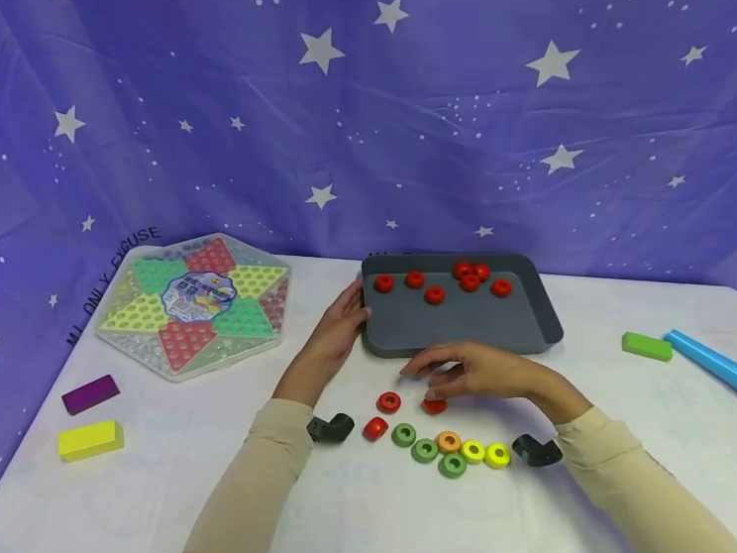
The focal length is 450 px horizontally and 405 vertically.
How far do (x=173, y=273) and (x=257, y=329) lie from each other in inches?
6.69

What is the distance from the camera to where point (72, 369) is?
570 mm

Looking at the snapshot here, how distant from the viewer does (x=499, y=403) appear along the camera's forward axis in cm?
58.1

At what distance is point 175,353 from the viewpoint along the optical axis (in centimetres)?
58.6

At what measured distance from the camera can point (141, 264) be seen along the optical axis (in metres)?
0.699

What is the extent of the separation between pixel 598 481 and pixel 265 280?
50.4cm

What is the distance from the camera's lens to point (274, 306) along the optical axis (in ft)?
2.160

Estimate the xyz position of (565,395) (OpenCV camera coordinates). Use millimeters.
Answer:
(198, 134, 457)

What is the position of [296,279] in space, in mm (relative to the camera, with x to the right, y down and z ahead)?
(-113, 6, 709)

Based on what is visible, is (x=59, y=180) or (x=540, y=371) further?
(x=59, y=180)

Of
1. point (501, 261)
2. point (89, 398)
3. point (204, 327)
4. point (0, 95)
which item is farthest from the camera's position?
point (501, 261)

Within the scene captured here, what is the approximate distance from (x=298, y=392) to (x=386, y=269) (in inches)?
10.68

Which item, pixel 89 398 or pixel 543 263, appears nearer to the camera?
pixel 89 398

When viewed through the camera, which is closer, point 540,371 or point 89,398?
point 540,371

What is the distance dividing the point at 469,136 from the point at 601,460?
40.0 centimetres

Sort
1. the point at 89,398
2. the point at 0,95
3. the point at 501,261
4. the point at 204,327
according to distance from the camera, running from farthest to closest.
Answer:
1. the point at 501,261
2. the point at 204,327
3. the point at 89,398
4. the point at 0,95

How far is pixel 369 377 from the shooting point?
23.31 inches

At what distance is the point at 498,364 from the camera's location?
18.85 inches

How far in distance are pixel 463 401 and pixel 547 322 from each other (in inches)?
6.98

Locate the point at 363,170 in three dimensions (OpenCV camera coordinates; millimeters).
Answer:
(-8, -155, 613)

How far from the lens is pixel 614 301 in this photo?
2.379 feet

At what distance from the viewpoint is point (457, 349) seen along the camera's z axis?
0.520 metres

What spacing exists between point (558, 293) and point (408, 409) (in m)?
0.347
